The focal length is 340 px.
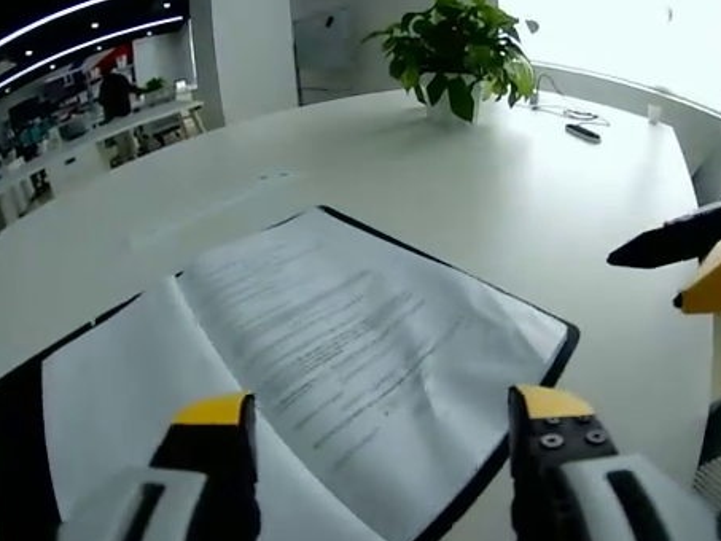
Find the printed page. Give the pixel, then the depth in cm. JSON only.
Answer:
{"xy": [360, 338], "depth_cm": 22.4}

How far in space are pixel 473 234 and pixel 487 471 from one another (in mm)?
243

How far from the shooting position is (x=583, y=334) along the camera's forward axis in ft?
0.699

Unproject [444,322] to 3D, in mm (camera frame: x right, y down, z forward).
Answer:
(58, 37, 227)

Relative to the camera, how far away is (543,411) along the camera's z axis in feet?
0.275

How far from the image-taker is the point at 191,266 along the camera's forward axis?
303 millimetres

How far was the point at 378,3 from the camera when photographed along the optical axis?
2.228m

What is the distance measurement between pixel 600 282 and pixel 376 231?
234 mm

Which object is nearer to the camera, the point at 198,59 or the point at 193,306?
the point at 193,306

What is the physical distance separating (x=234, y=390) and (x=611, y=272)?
13.40 inches

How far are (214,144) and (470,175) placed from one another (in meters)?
0.636

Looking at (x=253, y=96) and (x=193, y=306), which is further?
(x=253, y=96)

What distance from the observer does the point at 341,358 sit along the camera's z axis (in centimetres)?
21.1

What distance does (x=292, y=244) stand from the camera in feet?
1.079

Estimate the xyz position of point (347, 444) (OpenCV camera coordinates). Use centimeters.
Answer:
(-0.8, 9.4, 16.3)

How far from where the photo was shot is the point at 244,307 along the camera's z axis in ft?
0.833

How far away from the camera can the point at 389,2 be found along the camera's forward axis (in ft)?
7.085

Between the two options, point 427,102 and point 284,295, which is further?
point 427,102
